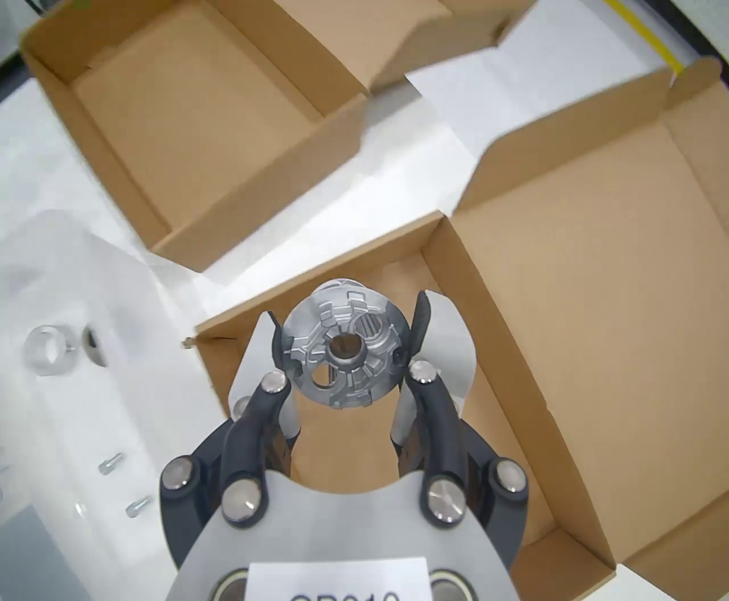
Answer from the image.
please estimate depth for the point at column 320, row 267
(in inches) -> 8.0 in
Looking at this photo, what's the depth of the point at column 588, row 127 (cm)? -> 18.4 cm
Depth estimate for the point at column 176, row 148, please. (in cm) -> 29.1 cm
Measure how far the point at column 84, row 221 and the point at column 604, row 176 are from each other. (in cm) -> 49.7 cm
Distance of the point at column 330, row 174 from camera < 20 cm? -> No
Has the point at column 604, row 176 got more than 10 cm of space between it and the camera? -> Yes
